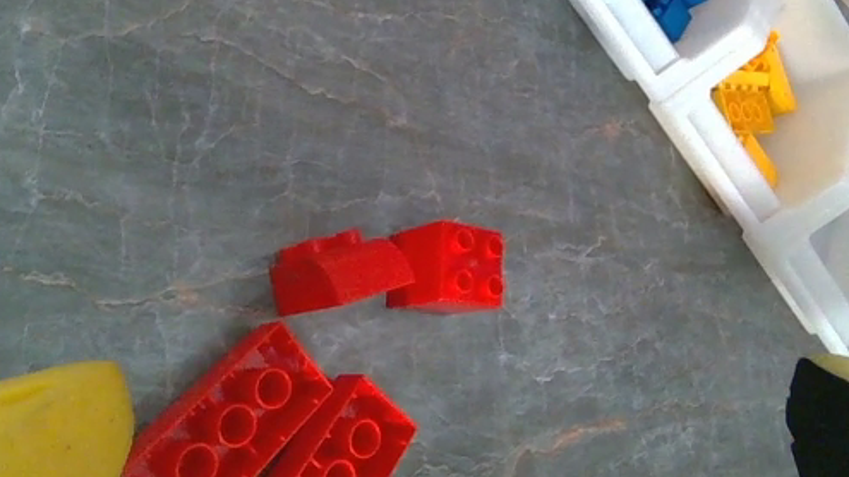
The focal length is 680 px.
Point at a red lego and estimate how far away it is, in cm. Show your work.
Position in the image: (220, 433)
Endpoints: (188, 391), (263, 466)
Size in the image = sqrt((263 - 188)^2 + (466 - 391)^2) = 106 px
Physical size: about 3.4 cm
Depth = focal length * physical size / size in the image = 680 * 3.4 / 106 = 21.8 cm
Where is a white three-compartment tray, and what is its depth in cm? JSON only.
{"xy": [844, 235], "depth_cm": 54.7}
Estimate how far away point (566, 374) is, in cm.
33.6
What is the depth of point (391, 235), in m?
0.292
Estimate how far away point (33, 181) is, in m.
0.216
